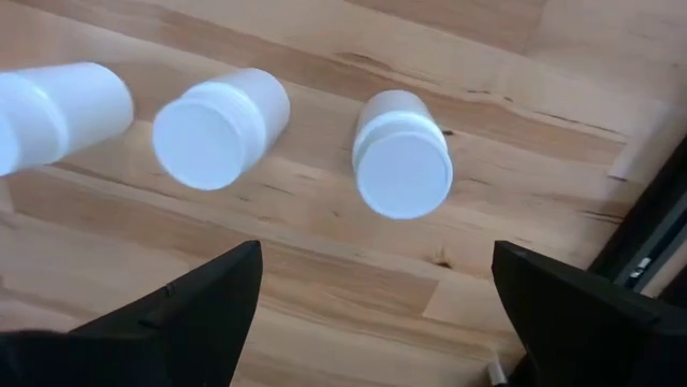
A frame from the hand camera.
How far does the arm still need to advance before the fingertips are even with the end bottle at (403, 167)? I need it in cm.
2.6 cm
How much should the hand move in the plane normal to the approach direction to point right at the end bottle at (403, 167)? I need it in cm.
right: 0.9 cm; up: 2.0 cm
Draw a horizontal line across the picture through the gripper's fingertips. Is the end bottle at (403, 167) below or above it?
above
